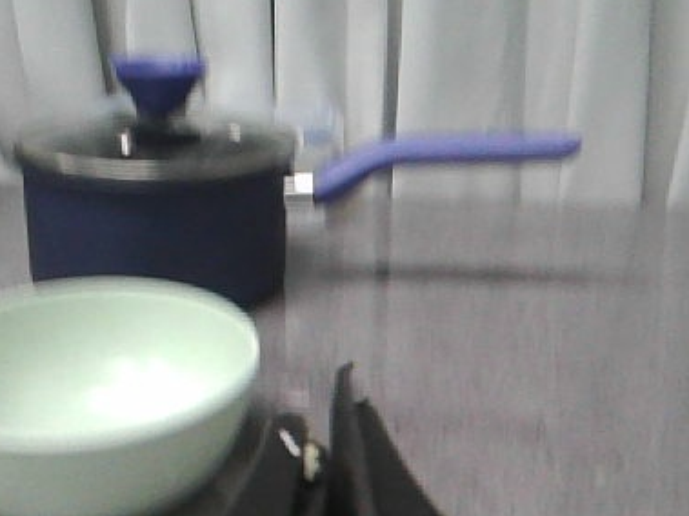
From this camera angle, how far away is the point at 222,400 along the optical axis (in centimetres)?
31.6

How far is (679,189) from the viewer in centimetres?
76.6

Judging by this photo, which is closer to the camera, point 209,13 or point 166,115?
point 166,115

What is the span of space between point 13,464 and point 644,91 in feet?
1.972

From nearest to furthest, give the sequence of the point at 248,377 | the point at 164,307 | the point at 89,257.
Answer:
the point at 248,377, the point at 164,307, the point at 89,257

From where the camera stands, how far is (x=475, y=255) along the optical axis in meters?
0.645

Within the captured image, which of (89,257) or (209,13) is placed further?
(209,13)

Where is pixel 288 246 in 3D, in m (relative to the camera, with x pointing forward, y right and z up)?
(0.649, -0.041, 0.009)

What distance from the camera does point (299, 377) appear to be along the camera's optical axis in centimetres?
45.4

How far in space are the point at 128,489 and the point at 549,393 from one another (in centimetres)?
22.4

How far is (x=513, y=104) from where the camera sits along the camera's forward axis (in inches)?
29.63

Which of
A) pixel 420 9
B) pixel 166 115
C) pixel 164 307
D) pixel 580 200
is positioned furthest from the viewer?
pixel 580 200

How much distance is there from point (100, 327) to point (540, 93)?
0.466 meters

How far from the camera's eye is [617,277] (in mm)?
607

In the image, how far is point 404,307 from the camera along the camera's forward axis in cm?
54.2

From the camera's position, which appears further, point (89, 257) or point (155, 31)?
point (155, 31)

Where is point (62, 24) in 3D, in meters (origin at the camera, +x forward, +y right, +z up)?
(0.739, -0.236, 0.196)

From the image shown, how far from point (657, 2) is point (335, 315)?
0.394m

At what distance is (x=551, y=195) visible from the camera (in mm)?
774

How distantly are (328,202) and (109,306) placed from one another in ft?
0.567

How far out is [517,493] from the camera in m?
0.362

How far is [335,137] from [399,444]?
35.7 centimetres

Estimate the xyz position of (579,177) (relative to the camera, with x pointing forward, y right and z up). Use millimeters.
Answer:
(764, 198, 68)
